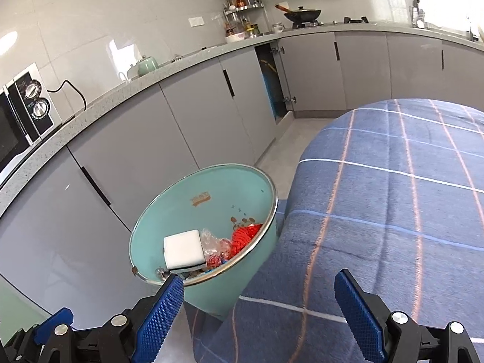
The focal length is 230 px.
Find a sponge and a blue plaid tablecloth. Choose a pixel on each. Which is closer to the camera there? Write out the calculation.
Sponge: at (182, 247), depth ≈ 31.1 cm
Blue plaid tablecloth: at (423, 212), depth ≈ 17.7 cm
Compare the depths: 17.7 < 31.1
Closer to the camera: blue plaid tablecloth
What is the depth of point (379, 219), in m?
0.18
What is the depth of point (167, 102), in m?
0.70
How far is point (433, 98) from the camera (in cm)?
111.1
